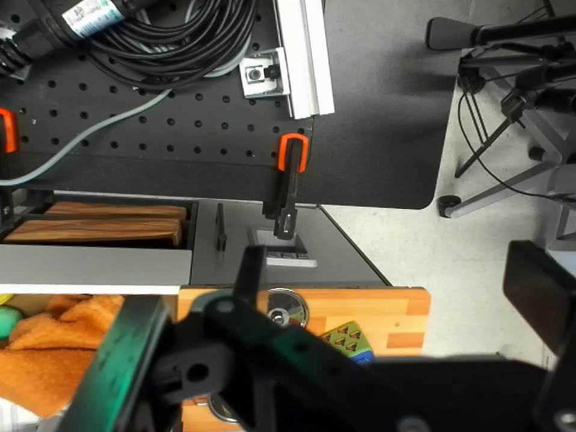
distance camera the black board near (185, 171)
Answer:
I'd estimate 451 mm.
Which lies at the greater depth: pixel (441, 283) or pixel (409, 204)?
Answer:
Pixel (441, 283), I'd say.
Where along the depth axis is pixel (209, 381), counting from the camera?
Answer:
106 mm or so.
